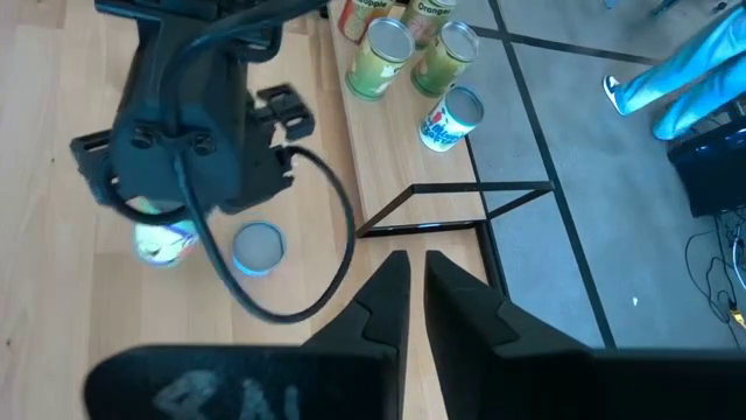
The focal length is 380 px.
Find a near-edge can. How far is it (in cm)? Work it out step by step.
Pixel: (451, 51)
Opposite edges: (418, 89), (470, 29)
Size in pixels = sqrt((470 - 418)^2 + (89 - 29)^2) = 79 px
Physical size: about 11.7 cm
Depth = focal length * physical size / size in pixels = 380 * 11.7 / 79 = 56.3 cm
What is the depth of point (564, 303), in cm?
169.2
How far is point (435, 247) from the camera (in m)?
0.586
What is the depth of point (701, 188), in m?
2.301
